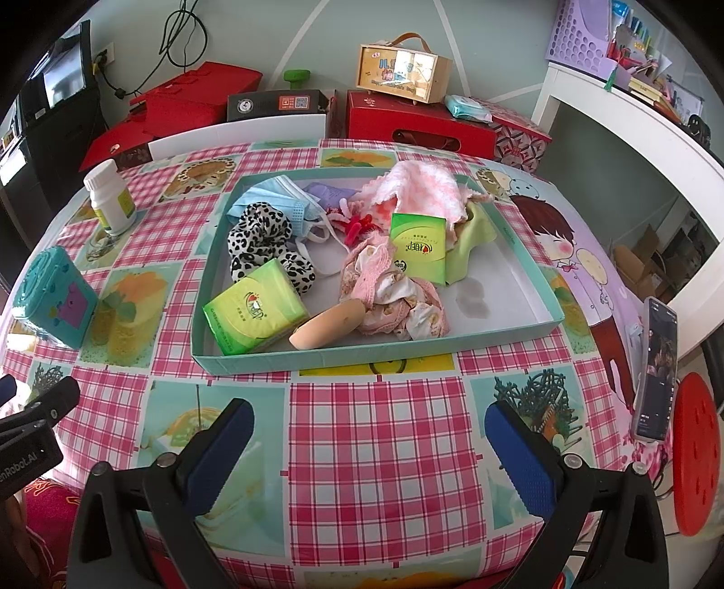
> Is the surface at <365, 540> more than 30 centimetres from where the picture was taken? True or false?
False.
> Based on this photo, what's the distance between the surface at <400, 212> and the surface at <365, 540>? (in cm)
26.0 centimetres.
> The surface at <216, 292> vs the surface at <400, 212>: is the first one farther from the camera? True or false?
False.
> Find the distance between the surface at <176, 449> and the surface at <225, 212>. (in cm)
21.8 centimetres.
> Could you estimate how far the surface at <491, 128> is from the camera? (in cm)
48.8 centimetres.
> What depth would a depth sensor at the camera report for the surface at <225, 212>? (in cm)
23.8 centimetres.
